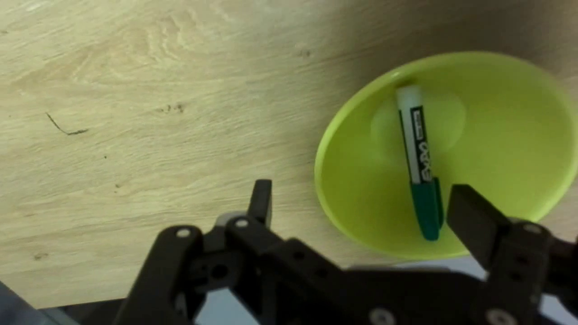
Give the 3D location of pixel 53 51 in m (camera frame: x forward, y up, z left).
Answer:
(0.277, 0.093, 0.199)

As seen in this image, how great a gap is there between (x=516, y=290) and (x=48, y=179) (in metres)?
0.429

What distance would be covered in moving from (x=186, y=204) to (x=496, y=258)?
1.063 ft

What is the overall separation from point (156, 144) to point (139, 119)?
2.9 centimetres

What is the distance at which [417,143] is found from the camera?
0.236 meters

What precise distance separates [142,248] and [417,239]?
1.079 feet

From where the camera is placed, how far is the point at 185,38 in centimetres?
26.0

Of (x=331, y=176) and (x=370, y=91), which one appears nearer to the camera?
(x=370, y=91)

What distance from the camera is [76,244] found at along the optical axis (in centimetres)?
42.6

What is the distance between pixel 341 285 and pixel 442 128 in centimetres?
23.8

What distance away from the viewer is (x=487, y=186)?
265mm

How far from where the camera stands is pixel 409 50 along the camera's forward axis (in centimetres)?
25.0

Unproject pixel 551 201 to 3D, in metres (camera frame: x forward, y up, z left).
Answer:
(0.228, -0.026, -0.179)

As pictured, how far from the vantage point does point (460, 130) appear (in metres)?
0.277

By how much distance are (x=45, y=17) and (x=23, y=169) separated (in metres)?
0.183

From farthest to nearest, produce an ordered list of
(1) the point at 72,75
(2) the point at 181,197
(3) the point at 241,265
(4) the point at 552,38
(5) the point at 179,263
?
(2) the point at 181,197, (1) the point at 72,75, (4) the point at 552,38, (3) the point at 241,265, (5) the point at 179,263

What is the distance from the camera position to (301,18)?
0.243 m

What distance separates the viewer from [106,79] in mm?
287

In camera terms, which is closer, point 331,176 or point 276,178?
point 331,176

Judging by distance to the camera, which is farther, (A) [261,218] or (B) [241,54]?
(B) [241,54]

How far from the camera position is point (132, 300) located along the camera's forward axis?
81mm

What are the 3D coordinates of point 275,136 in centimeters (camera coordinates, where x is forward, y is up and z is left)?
(30.4, 2.5, 1.5)

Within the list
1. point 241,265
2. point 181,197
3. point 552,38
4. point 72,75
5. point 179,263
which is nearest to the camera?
point 179,263
